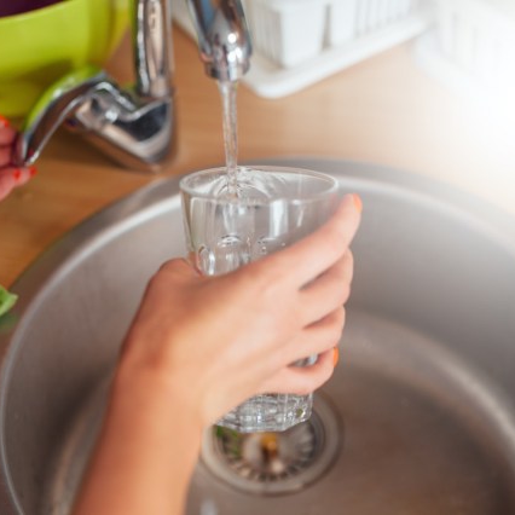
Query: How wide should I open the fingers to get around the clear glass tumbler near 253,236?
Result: 8 centimeters
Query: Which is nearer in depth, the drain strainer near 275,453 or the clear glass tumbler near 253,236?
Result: The clear glass tumbler
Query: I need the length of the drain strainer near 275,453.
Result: 9 centimeters
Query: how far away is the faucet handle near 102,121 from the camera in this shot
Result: 86 centimeters
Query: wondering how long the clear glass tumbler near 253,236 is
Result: 15 centimeters
